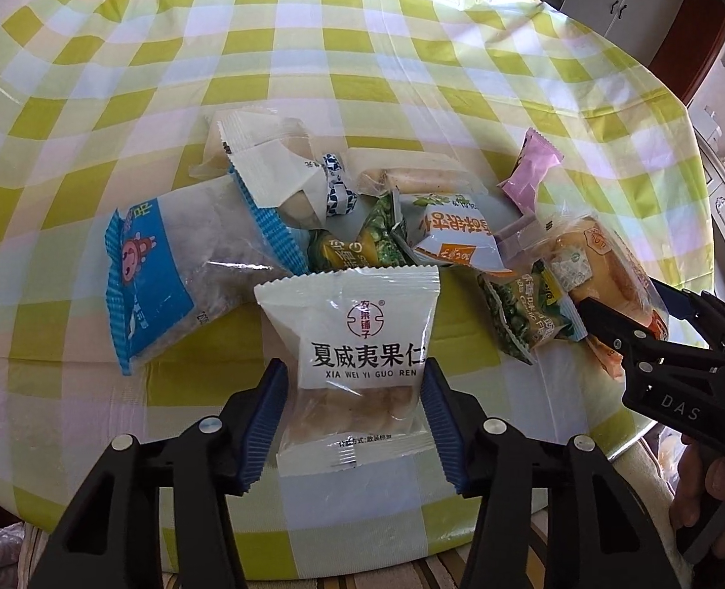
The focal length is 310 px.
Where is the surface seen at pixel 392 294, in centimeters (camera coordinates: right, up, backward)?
(1.0, 0.0, -10.7)

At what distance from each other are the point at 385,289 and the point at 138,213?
4.06 inches

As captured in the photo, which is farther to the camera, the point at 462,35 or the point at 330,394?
the point at 462,35

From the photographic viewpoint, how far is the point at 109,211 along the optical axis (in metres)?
0.140

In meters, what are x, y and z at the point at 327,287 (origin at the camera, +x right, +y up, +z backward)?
(-0.011, 0.002, -0.103)

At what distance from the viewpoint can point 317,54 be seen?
253 mm

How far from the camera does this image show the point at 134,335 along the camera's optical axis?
0.088 metres

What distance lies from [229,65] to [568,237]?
1.067 ft

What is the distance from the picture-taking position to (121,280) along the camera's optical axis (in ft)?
0.314

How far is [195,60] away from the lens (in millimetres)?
222

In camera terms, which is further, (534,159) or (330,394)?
(534,159)

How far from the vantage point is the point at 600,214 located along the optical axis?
233 mm

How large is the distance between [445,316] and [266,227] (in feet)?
0.309

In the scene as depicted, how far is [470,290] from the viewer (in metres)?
0.161

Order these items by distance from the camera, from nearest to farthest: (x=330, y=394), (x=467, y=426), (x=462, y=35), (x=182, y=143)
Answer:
(x=467, y=426) < (x=330, y=394) < (x=182, y=143) < (x=462, y=35)

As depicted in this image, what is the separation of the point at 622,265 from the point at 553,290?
48 millimetres

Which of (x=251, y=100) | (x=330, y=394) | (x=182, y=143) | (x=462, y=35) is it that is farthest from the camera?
(x=462, y=35)

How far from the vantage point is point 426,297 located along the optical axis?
10.9 cm

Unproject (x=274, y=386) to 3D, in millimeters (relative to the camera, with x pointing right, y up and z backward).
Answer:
(-29, -30, -97)

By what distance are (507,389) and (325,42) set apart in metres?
0.367

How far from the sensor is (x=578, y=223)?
150mm

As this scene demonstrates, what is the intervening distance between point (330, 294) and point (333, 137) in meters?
0.143

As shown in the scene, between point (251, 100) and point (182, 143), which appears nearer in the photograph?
point (182, 143)
